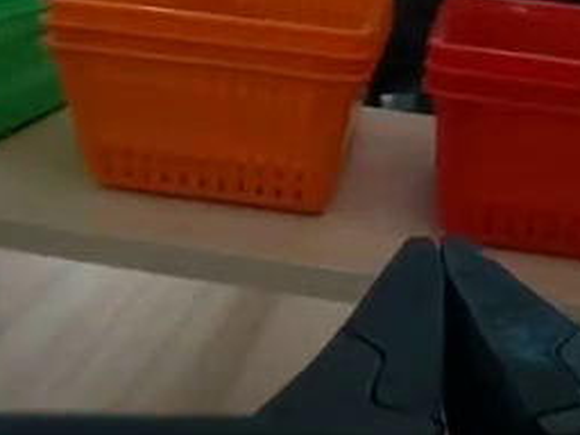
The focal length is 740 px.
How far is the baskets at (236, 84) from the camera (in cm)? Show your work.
Physical size ≈ 10.4 cm
Edge pixels: (56, 62), (362, 101)
Apparent size = √((362 − 56)² + (101 − 62)²) = 308 px
Depth = focal length × physical size ÷ apparent size = 740 × 10.4 ÷ 308 = 25.0 cm
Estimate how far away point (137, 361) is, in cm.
40.2
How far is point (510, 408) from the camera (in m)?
0.068
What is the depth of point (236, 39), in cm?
23.9
